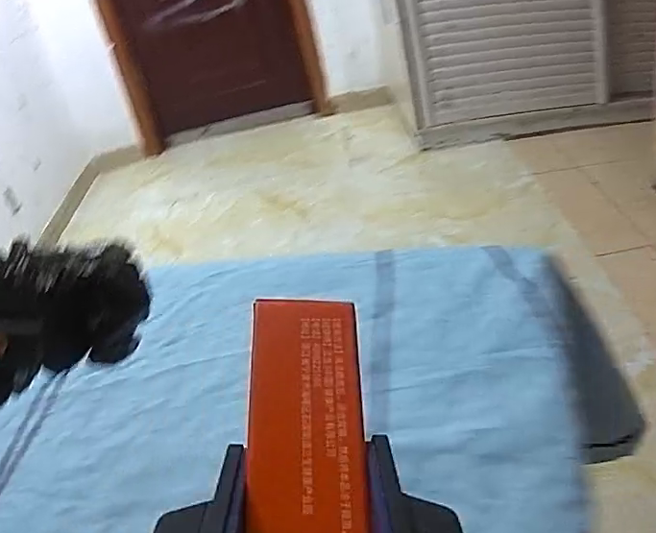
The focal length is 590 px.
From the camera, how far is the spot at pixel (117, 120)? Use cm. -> It's about 263.9 cm away.
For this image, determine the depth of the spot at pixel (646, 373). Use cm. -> About 113.3 cm.
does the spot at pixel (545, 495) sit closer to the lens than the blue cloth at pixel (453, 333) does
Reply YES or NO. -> YES
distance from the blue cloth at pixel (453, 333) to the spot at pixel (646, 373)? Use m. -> 1.107 m
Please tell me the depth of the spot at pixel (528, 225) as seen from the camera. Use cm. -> Looks like 165.9 cm.
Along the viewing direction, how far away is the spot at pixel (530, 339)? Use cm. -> It's about 23.7 cm away.
